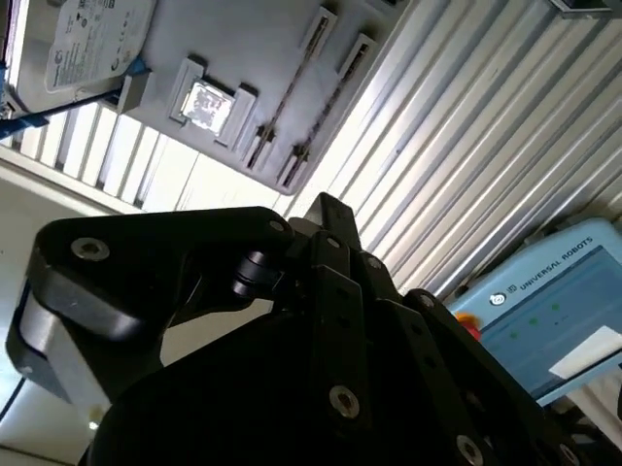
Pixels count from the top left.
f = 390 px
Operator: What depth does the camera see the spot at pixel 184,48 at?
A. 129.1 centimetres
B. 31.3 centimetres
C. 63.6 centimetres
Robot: B
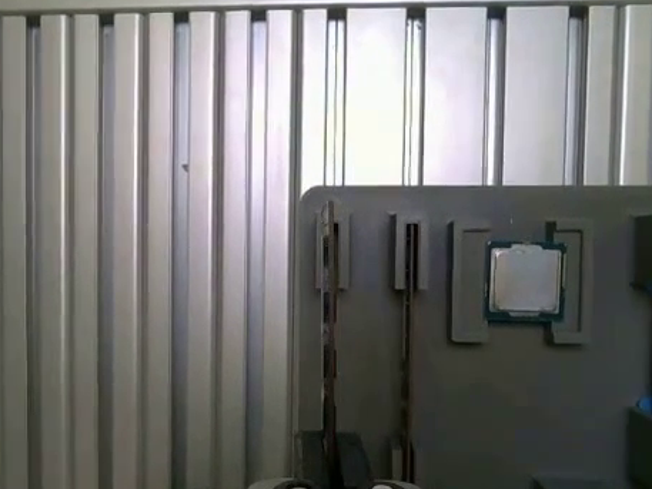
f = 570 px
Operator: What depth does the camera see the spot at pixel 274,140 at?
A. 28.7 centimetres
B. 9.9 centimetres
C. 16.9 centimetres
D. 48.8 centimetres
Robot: A
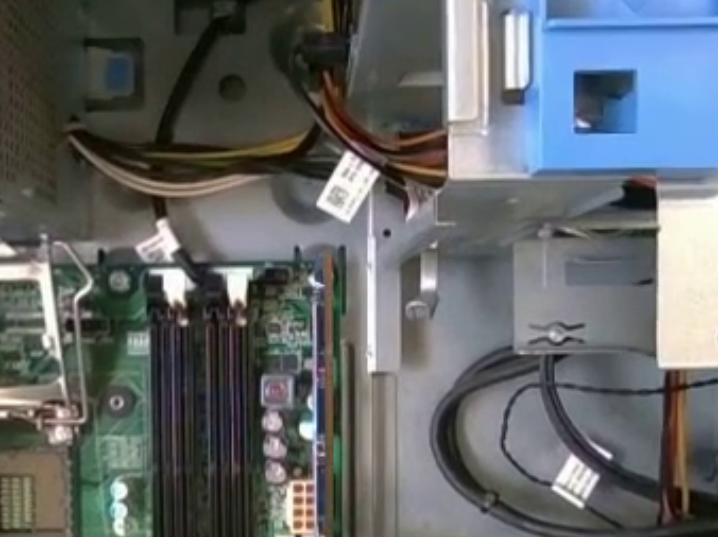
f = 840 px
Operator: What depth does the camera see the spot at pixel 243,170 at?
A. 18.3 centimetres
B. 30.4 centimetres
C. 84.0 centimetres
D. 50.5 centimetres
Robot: B
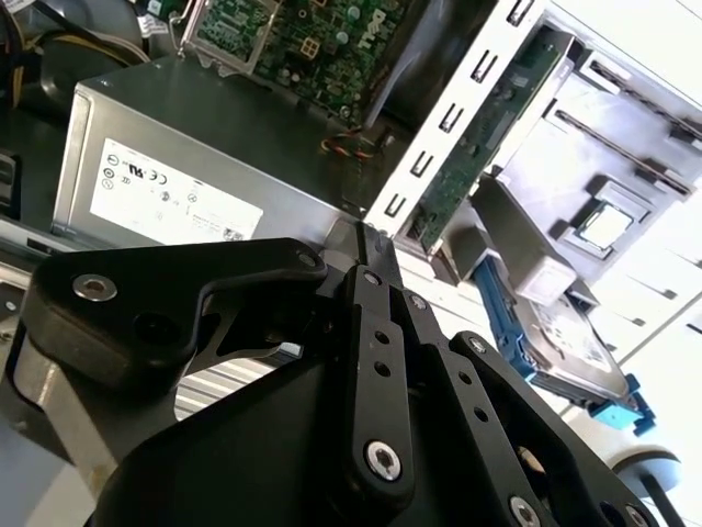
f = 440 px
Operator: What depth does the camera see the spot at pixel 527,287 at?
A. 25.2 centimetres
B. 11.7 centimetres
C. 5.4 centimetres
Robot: A
